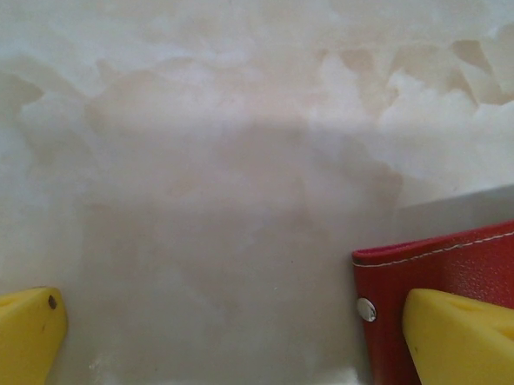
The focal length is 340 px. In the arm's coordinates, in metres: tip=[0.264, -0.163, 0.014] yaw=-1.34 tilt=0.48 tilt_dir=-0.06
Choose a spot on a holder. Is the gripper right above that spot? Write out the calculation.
Holder: at (444, 268)
Where the gripper would land: (230, 298)
Gap right in the picture ≈ 0.059 m
Gap up in the picture ≈ 0.009 m
Picture right, in the arm's axes = (cos(yaw), sin(yaw)) = (cos(-1.34), sin(-1.34)) = (0.229, -0.973)
Picture up, in the arm's axes = (-sin(yaw), cos(yaw)) = (0.973, 0.229)
Move = gap right × picture right + gap up × picture up = 0.059 × (0.229, -0.973) + 0.009 × (0.973, 0.229) = (0.022, -0.055) m
Goal = tip + move = (0.264, -0.163) + (0.022, -0.055) = (0.286, -0.218) m
Length of the move = √(0.022² + (-0.055)²) = 0.059 m
Lined up (within 0.02 m)? 0.059 ≥ 0.02, so no
